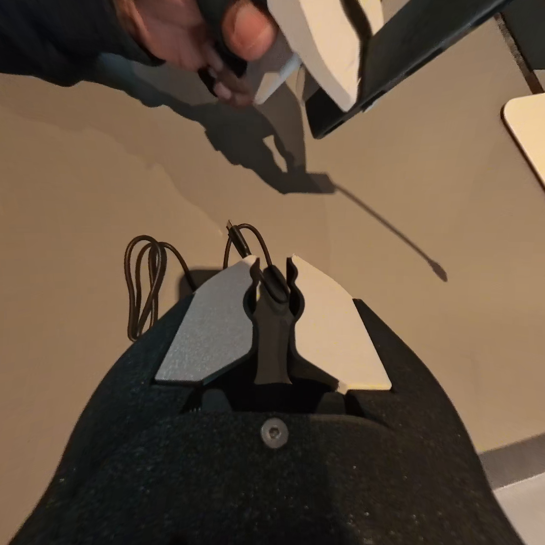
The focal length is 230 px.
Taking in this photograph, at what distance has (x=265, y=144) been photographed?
0.719 ft

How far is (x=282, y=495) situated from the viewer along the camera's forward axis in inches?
1.64

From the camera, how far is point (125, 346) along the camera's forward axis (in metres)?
0.17

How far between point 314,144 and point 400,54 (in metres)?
0.14

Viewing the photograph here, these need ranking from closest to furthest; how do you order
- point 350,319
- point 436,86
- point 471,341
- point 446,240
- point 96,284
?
1. point 350,319
2. point 96,284
3. point 471,341
4. point 446,240
5. point 436,86

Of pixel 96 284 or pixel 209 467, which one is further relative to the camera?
pixel 96 284

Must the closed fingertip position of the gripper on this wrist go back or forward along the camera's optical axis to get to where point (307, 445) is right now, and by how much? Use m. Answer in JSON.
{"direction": "back", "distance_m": 0.096}

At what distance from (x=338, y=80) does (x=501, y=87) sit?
33.6cm

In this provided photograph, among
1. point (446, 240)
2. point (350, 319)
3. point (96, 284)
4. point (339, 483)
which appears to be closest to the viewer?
point (339, 483)

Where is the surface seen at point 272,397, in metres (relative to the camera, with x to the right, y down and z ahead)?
(0.000, 0.092, 0.169)

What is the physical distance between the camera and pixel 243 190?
0.20 meters

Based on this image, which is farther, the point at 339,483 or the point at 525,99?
the point at 525,99

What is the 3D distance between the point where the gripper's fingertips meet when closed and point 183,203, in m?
0.10

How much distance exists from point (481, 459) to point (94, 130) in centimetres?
41.7

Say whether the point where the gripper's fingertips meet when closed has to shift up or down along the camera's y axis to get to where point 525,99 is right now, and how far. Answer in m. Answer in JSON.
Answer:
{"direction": "up", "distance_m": 0.197}

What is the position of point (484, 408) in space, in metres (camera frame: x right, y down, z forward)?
(0.173, 0.111, 0.186)

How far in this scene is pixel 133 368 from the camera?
0.07m

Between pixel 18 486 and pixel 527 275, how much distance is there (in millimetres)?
429

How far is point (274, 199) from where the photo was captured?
20.7 cm

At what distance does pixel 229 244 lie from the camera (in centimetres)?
19.1

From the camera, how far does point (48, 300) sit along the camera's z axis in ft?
0.55

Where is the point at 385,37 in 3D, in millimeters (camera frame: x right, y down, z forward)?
(45, -95, 92)

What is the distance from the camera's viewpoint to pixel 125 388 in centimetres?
6.1

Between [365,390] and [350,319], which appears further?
[350,319]

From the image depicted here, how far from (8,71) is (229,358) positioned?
1.074ft

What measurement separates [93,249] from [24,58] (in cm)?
17.7

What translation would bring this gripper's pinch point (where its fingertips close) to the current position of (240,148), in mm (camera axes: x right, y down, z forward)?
(-31, -108, 70)
